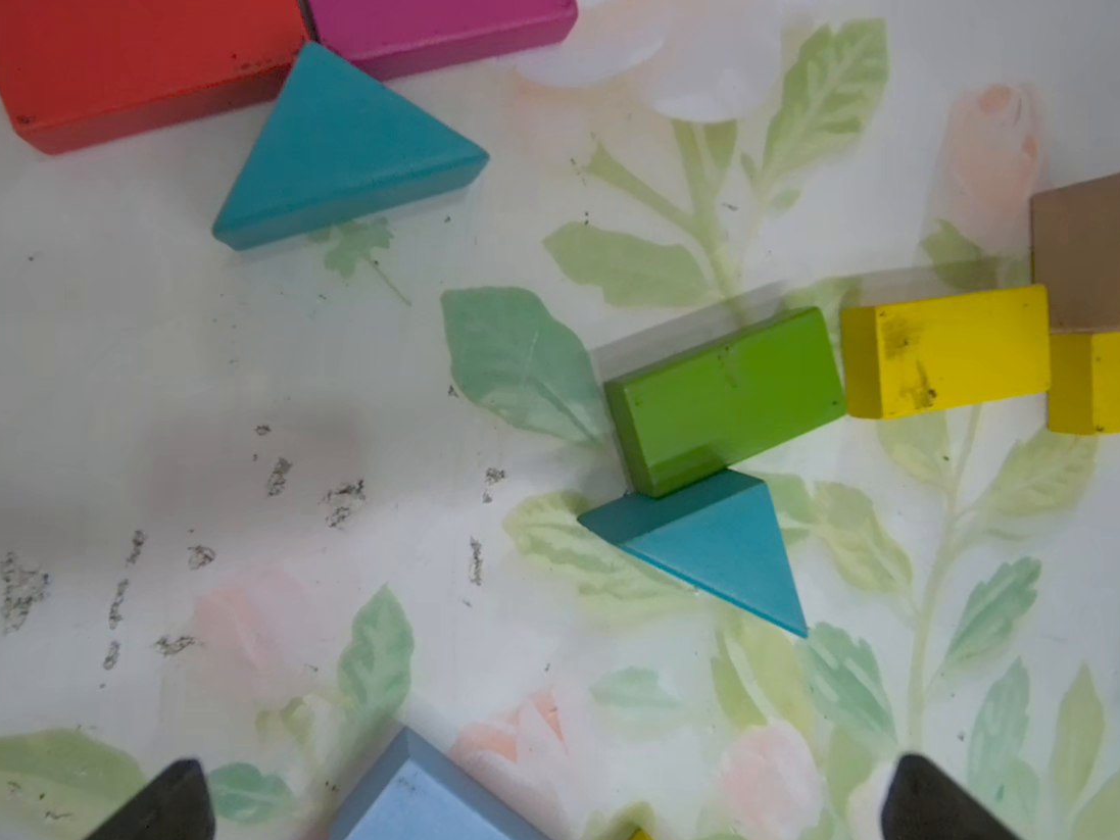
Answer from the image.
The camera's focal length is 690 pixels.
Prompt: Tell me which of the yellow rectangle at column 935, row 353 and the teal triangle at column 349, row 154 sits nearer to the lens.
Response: The teal triangle.

